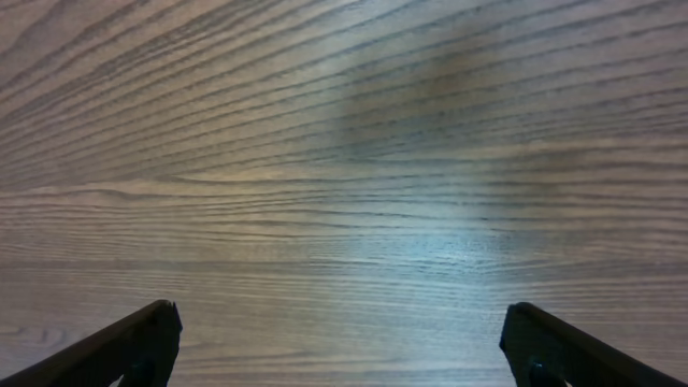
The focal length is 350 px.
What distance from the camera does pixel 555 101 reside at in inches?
6.52

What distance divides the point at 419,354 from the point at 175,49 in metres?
0.263

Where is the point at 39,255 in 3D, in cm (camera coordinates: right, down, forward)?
(-28.6, 6.0, 32.8)

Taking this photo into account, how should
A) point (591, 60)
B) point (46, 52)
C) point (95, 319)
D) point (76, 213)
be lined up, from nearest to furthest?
point (591, 60)
point (46, 52)
point (76, 213)
point (95, 319)

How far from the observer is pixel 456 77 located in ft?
0.565

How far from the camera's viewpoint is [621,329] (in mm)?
209

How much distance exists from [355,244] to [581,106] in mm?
145

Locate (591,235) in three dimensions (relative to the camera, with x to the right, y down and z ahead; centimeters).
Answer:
(13.7, 2.4, 18.9)

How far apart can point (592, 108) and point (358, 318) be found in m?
0.196

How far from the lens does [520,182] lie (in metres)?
0.186

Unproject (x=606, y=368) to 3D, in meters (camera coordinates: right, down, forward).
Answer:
(0.046, 0.031, 0.060)

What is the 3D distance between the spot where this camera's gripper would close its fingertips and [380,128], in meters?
0.122

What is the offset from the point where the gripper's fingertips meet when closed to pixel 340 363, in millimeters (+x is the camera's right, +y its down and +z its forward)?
(0, 107, 192)

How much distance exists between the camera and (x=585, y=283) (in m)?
0.202

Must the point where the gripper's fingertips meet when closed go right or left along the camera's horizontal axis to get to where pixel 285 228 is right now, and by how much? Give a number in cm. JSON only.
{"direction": "left", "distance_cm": 3.8}

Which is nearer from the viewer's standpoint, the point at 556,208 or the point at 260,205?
the point at 556,208

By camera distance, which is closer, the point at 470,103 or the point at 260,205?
the point at 470,103

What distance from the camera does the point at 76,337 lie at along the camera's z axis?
1.235ft

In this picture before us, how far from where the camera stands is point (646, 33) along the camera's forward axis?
146 millimetres

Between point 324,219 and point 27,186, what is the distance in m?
0.259

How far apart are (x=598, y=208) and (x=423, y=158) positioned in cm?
9.4

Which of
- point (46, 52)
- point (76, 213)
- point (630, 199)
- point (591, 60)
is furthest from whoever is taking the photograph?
point (76, 213)

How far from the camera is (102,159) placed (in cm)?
25.4

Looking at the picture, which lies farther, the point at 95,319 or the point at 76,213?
the point at 95,319

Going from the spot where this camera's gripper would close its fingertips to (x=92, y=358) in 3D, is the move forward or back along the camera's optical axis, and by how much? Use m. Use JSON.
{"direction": "back", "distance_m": 0.031}

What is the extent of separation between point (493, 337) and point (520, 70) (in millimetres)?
172

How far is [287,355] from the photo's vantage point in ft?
0.981
